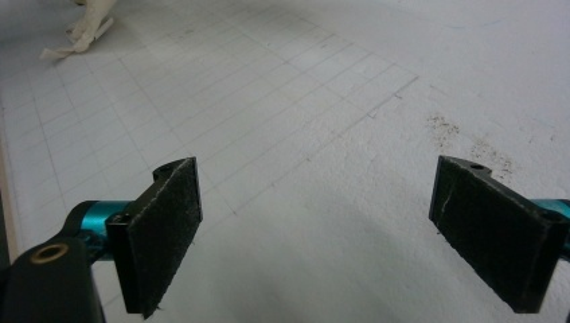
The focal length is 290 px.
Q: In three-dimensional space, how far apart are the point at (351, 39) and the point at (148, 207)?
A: 20.1 centimeters.
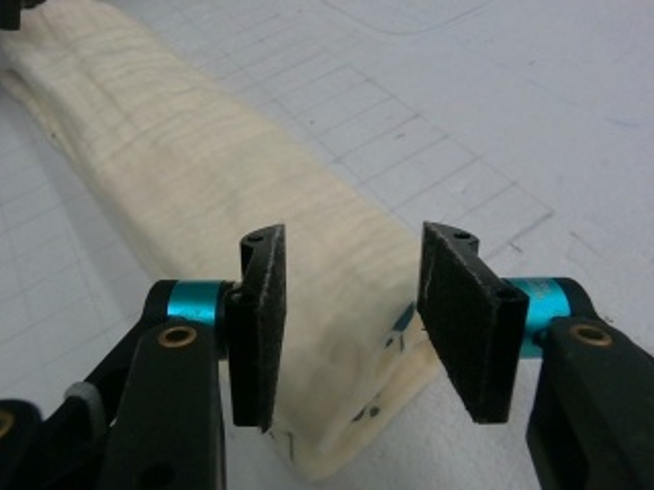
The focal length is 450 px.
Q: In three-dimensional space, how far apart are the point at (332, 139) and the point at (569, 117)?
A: 10.8 centimeters.
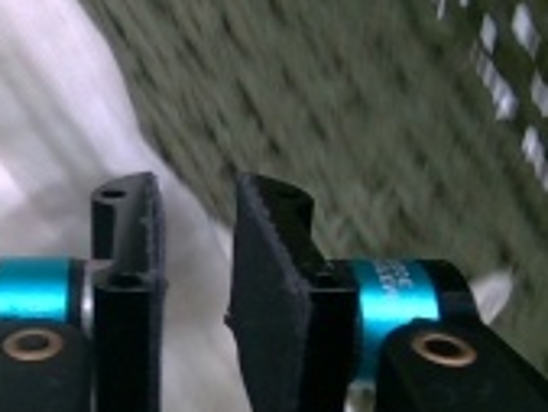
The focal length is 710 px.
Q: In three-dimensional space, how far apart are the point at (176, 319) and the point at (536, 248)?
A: 8.3 centimeters.
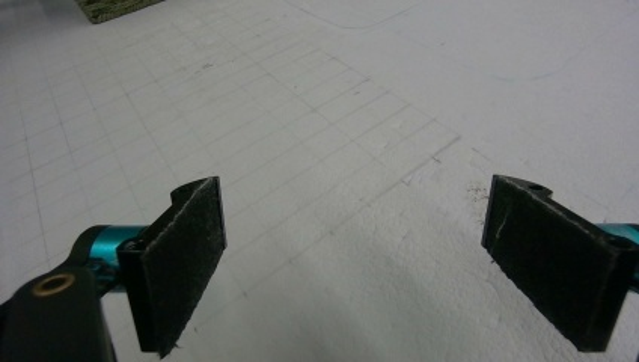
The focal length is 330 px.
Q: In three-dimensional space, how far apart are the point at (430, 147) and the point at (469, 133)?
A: 2.6 centimeters.
